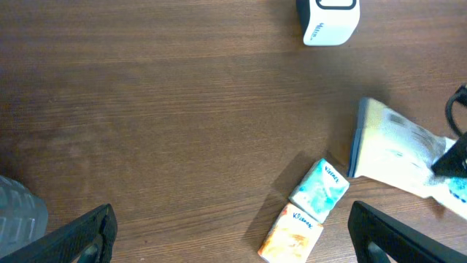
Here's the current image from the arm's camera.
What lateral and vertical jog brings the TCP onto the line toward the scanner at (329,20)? right: 15.9 cm, up: 6.6 cm
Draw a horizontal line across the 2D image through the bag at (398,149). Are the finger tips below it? yes
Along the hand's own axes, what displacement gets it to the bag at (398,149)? right: 24.2 cm, down: 10.3 cm, forward: 23.0 cm
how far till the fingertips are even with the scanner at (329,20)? 36.7 cm
